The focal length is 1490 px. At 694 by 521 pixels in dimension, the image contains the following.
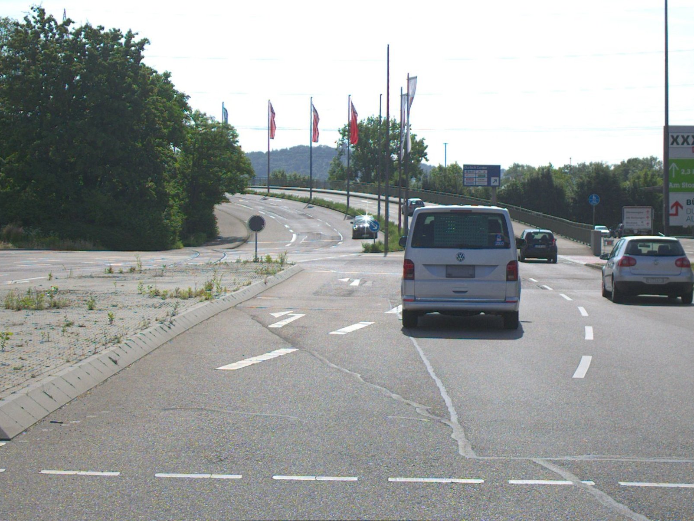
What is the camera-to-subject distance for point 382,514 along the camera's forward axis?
26.2 ft

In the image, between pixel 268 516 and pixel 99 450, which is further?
pixel 99 450

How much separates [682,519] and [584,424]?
12.3 feet

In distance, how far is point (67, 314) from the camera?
22080 millimetres

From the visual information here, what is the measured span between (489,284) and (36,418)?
12.1 meters

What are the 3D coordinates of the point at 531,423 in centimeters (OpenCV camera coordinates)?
(148, 129, 1187)

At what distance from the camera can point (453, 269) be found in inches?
875

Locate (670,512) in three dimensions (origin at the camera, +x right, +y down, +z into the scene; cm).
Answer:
(176, 136, 809)

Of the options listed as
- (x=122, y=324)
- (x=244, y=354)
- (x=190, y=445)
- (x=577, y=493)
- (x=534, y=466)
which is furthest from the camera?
(x=122, y=324)

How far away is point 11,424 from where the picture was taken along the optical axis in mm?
10565

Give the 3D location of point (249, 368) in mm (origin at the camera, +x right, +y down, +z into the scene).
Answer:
(-1067, 1170, 16212)

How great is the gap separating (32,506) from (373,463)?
248cm

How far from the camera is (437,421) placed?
1184 cm

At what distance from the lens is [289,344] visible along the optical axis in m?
19.5

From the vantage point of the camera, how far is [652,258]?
1240 inches

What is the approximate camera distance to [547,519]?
794cm

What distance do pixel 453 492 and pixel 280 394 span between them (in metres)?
5.27

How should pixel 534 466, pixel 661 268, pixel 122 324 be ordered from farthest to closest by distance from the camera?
pixel 661 268 → pixel 122 324 → pixel 534 466

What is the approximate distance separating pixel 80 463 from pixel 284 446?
1624 millimetres

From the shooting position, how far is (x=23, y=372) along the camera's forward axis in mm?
13507

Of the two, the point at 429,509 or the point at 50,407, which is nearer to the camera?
the point at 429,509

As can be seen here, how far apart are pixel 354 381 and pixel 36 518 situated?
7.44 m

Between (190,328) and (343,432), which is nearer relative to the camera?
(343,432)
